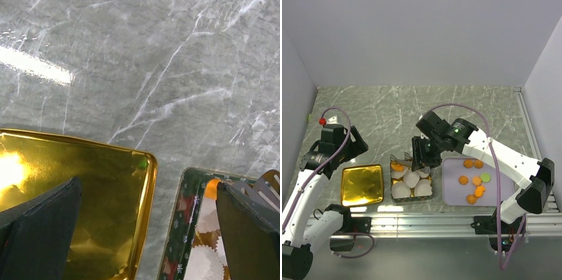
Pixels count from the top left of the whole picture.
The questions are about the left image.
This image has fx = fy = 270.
The gold lid at (102,215) is how far from the camera in millimetres? A rough figure will do. 312 mm
distance left right from fingers to the gold lid at (102,215) in millimetres? A rough figure will do. Left 59 mm
